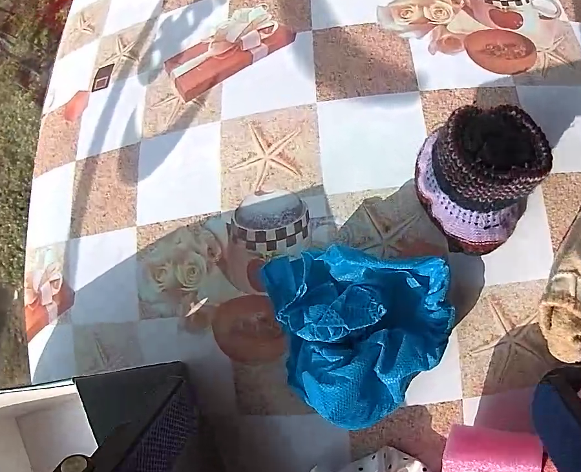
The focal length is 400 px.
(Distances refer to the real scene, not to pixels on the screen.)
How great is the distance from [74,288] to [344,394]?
22.0cm

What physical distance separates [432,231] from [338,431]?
0.419ft

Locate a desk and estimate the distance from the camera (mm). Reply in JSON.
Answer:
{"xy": [270, 83], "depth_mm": 260}

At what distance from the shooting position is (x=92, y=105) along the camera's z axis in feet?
0.979

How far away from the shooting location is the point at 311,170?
0.240 meters

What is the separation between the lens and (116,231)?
0.268 m

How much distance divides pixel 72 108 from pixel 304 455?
330 mm

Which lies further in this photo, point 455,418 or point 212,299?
point 212,299

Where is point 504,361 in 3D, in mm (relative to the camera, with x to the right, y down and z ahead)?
(118, 70, 191)

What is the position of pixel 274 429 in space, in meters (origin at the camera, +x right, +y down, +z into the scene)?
(-0.013, 0.113, 0.216)

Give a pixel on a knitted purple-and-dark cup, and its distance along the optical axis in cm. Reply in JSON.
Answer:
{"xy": [480, 182], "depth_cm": 15.0}

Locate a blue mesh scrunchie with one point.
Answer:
(361, 330)

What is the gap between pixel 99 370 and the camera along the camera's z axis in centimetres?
25.3

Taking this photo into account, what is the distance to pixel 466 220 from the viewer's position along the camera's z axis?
0.186 m

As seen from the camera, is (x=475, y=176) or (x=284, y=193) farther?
(x=284, y=193)

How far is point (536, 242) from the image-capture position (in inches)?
7.83

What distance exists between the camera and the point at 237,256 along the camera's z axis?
0.241 m

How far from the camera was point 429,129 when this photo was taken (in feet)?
0.747

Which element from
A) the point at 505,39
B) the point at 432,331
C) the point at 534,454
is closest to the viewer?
the point at 534,454

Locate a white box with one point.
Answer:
(6, 427)

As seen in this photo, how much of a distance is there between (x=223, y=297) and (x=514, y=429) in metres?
0.191
